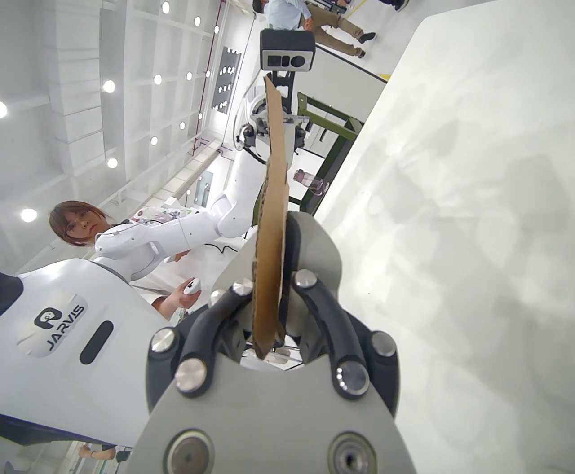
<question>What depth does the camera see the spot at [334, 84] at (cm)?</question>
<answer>133.3</answer>
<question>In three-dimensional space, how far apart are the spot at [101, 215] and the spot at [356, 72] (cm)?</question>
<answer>153.9</answer>
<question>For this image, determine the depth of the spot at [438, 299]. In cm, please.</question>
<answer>23.2</answer>
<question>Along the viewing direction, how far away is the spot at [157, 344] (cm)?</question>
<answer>6.6</answer>
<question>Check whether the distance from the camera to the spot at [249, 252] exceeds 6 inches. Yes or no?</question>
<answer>No</answer>
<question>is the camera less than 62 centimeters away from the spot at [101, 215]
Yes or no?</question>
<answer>No</answer>
